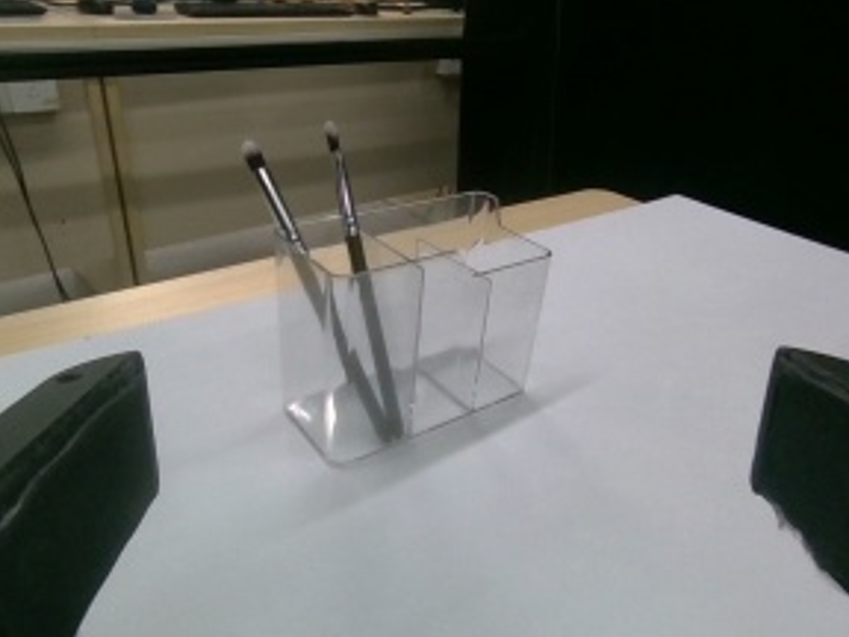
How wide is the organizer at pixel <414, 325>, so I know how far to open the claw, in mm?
134 millimetres
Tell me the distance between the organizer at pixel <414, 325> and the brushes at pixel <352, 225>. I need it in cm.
5.9 centimetres
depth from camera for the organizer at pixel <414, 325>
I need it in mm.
285 millimetres
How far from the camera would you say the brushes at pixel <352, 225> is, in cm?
30.5 centimetres
